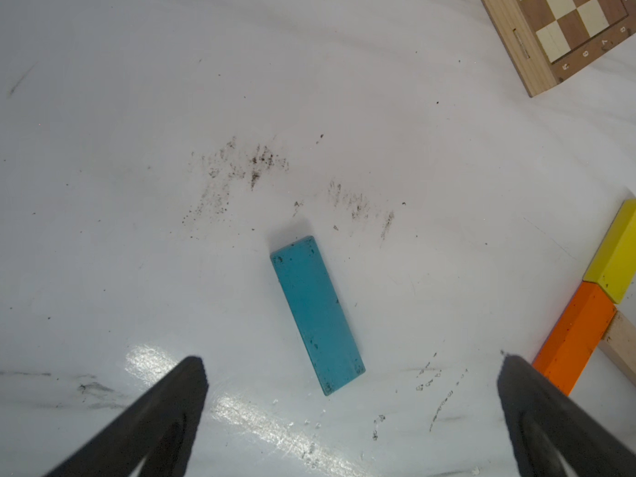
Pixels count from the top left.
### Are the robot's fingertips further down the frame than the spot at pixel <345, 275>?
yes

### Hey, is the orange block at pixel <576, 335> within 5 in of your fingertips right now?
no

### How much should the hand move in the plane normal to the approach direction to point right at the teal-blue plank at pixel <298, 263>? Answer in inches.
left by 1.4 in and down by 1.3 in

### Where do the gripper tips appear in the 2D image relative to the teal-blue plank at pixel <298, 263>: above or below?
below

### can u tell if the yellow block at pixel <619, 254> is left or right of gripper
right

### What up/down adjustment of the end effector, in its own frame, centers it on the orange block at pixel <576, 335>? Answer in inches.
down by 4.4 in

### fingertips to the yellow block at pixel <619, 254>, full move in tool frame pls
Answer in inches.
right by 8.9 in, down by 2.7 in and forward by 6.0 in

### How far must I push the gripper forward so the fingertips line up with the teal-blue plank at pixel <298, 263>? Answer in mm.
93 mm

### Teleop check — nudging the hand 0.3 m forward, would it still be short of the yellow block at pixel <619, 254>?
no

